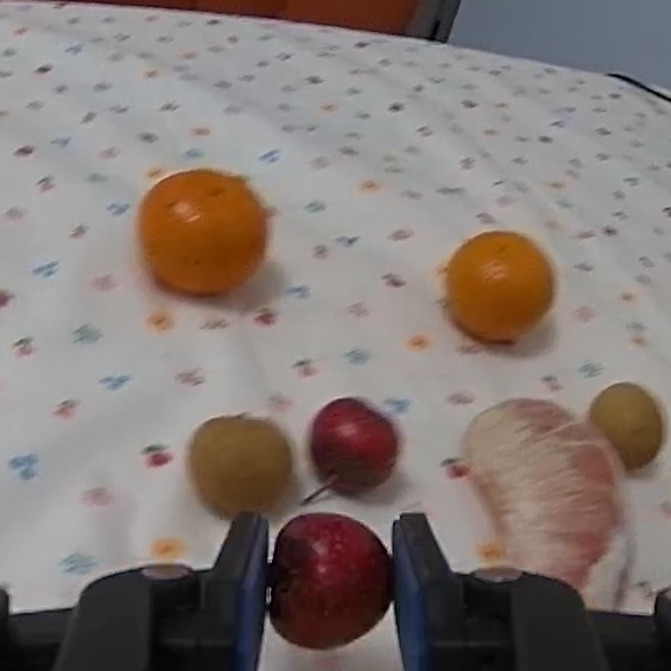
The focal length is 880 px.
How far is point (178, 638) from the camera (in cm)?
10.1
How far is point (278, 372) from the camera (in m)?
0.276
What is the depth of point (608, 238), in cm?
39.8
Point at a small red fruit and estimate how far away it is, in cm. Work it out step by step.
Location: (329, 574)
Edges: (329, 513), (329, 649)
Apparent span = 649 − 513 = 136 px
Real span ≈ 2.3 cm
Depth = focal length × real span ÷ apparent span = 880 × 2.3 ÷ 136 = 14.9 cm
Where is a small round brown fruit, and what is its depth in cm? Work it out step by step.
Location: (236, 456)
Edges: (188, 471), (293, 458)
Apparent span = √((293 − 188)² + (471 − 458)²) = 106 px
Real span ≈ 2.7 cm
Depth = focal length × real span ÷ apparent span = 880 × 2.7 ÷ 106 = 22.4 cm
